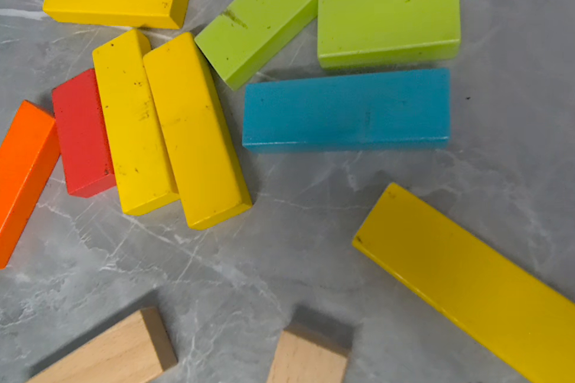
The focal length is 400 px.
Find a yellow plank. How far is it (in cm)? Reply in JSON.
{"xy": [551, 341], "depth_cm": 14.1}
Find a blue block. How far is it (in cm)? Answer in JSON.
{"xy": [386, 110], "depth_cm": 17.0}
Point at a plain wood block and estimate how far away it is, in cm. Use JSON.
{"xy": [307, 370], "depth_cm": 16.3}
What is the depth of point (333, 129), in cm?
17.6
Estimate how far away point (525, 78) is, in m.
0.167
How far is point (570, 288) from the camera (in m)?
0.152
